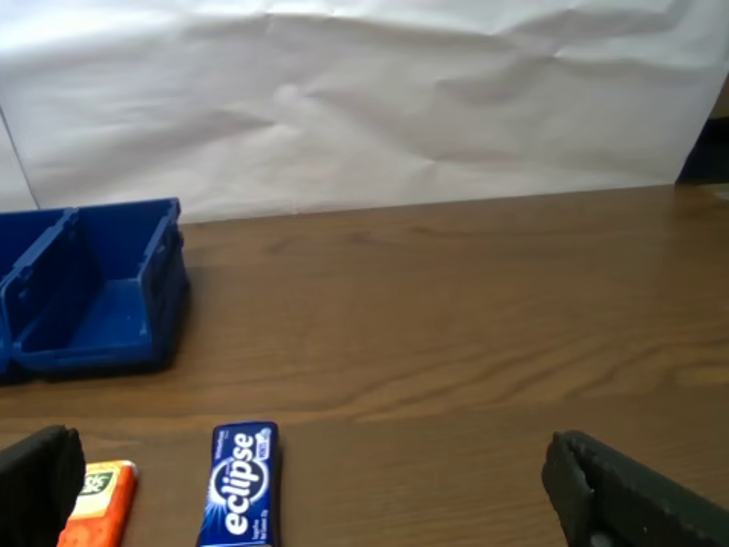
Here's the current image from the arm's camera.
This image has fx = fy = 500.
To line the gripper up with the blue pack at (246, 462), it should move 41 mm to the left and 137 mm down.
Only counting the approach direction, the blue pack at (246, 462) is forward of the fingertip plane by 111 mm.
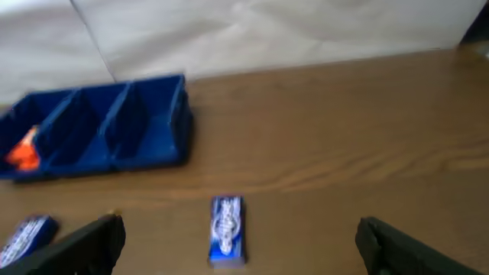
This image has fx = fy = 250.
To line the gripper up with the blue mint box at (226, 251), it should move 19 mm to the left and 144 mm down.
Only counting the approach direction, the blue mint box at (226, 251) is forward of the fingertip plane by 94 mm.
